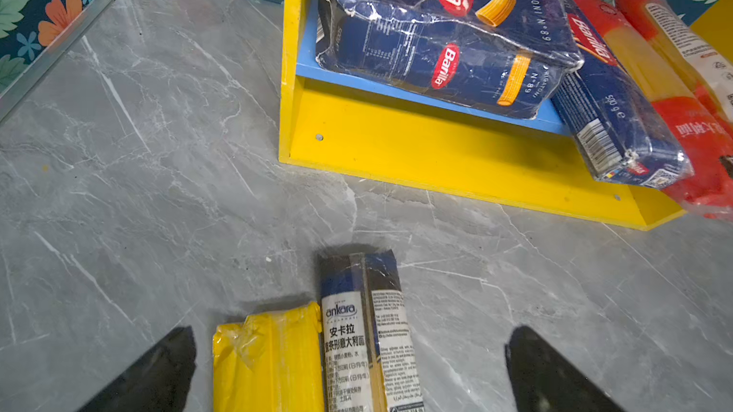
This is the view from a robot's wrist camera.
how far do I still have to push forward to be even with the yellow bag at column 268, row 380 3.6 inches
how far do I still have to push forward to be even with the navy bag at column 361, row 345 4.5 inches
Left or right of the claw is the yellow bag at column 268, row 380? left
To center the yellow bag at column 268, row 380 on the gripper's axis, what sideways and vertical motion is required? 2.5 inches to the left and 6.5 inches down
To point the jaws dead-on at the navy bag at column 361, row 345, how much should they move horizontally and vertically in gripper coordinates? 0.3 inches to the right and 6.4 inches down
